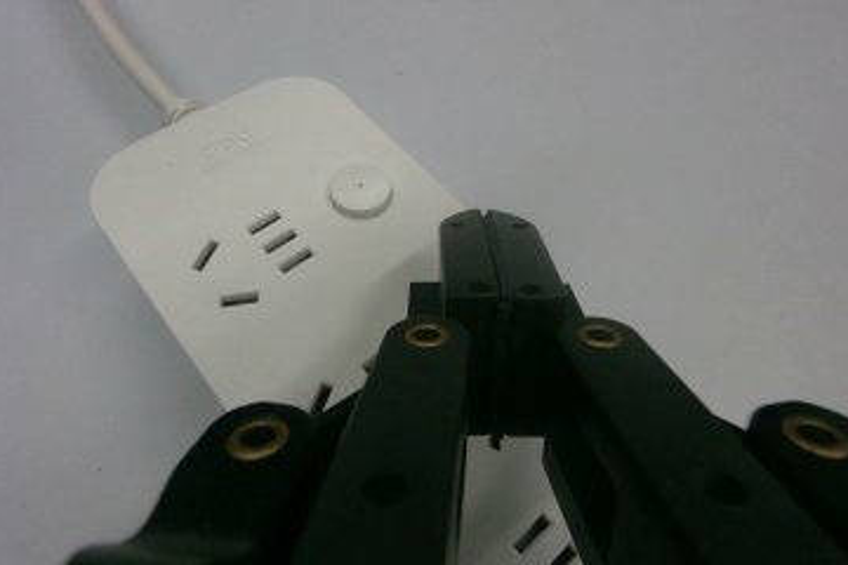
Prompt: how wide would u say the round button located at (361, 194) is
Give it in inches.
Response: roughly 0.6 in

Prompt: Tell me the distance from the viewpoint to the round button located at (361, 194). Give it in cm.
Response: Roughly 12.0 cm.

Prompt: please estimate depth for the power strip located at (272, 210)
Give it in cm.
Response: Somewhere near 11.7 cm.

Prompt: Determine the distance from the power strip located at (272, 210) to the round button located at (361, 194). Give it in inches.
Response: I'd say 0.8 in.

